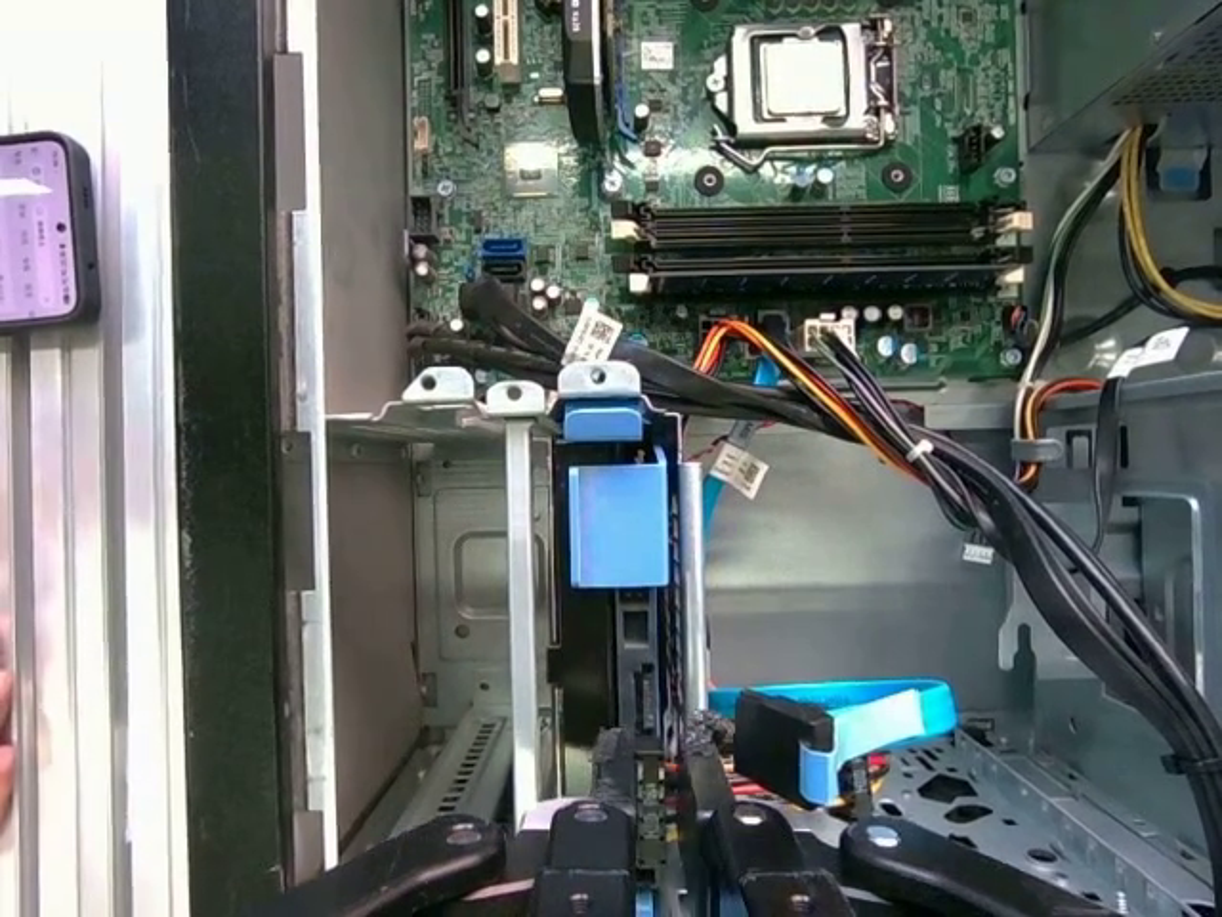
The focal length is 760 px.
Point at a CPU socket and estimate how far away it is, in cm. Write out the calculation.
Position in the image: (795, 90)
Opposite edges: (711, 99), (894, 88)
Size in the image = sqrt((894 - 711)^2 + (99 - 88)^2) = 183 px
Actual size: about 7.3 cm
Depth = focal length * actual size / size in the image = 760 * 7.3 / 183 = 30.3 cm
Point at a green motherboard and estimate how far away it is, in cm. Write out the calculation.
Position in the image: (503, 170)
Opposite edges: (411, 191), (1020, 191)
Size in the image = 1020 - 411 = 609 px
Actual size: about 24.3 cm
Depth = focal length * actual size / size in the image = 760 * 24.3 / 609 = 30.3 cm
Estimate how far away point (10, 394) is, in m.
0.320
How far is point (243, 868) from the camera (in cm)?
14.4
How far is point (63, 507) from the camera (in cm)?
32.0
